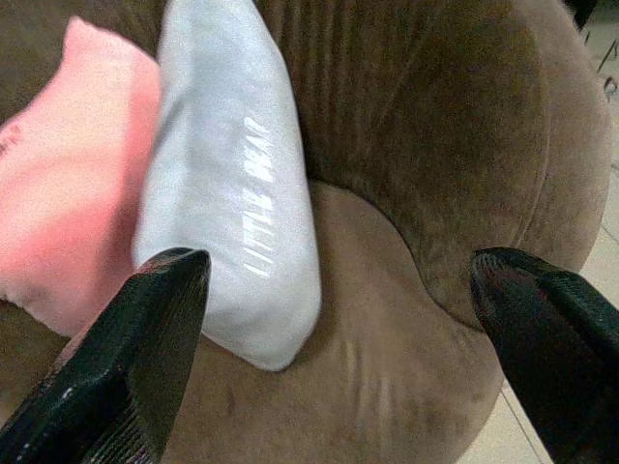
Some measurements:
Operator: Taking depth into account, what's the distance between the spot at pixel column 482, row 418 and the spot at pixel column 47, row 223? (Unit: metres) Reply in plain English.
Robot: Roughly 0.500 metres.
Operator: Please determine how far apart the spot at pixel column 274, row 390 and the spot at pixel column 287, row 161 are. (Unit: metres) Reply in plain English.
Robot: Just about 0.244 metres.
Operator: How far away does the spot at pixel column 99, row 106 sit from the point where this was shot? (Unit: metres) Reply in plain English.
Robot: Looks like 0.468 metres.
